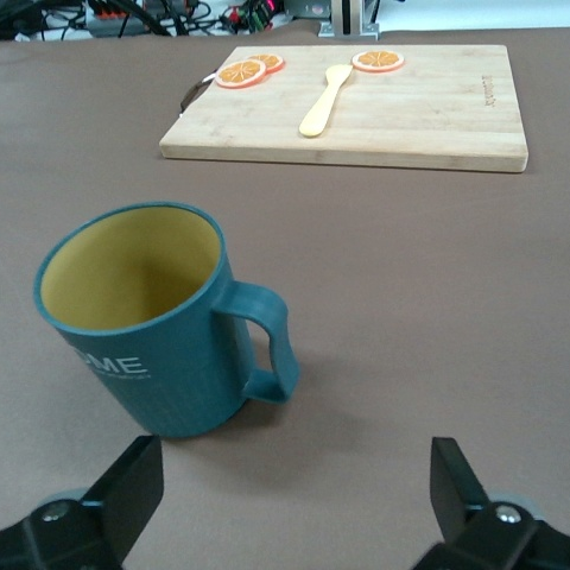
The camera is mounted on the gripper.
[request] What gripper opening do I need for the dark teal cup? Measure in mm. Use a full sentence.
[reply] Side to side, the width of the dark teal cup is about 77mm.
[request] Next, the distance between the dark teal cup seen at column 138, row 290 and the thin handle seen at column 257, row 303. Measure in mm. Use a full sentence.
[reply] The straight-line distance between the dark teal cup seen at column 138, row 290 and the thin handle seen at column 257, row 303 is 95mm.
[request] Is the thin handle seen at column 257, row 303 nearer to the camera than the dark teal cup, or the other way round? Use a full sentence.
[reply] Between the dark teal cup and the thin handle seen at column 257, row 303, the one closer to the camera is the thin handle.
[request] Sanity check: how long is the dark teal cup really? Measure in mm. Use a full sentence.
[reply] The estimate for the length of the dark teal cup is 121mm.
